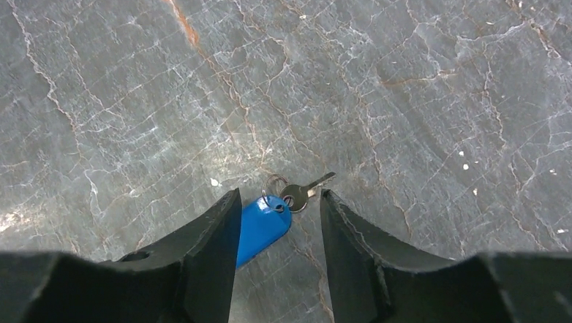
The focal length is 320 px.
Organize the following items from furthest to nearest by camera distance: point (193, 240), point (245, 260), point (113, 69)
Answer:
point (113, 69) > point (245, 260) > point (193, 240)

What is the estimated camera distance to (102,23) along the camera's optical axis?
18.2 cm

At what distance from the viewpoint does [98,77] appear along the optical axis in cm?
17.7

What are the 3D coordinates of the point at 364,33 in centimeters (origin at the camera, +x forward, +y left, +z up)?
(17.8, -4.4, 7.2)

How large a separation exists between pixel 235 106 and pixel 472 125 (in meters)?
0.128

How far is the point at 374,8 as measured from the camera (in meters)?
0.181

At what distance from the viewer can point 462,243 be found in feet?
0.522

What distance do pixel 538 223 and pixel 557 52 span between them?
9.6 cm

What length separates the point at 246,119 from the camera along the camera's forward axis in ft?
0.563

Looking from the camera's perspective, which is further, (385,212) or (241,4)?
(241,4)

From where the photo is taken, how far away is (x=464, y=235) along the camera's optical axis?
0.160 m

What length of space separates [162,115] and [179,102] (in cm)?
1.2

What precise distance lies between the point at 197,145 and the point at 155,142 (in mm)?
23

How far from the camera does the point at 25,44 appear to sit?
0.181 meters

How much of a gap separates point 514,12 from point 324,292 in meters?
0.188

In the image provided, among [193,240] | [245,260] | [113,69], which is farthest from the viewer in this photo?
[113,69]

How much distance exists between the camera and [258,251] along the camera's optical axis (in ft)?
0.513

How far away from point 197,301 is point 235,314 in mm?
94

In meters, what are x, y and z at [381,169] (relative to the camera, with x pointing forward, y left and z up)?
(0.166, -0.050, -0.004)

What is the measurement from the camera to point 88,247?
0.530 ft

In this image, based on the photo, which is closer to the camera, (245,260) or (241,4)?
(245,260)

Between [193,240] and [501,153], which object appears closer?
[193,240]

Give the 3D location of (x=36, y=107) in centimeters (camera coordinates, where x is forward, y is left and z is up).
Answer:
(17.5, 14.0, 3.1)
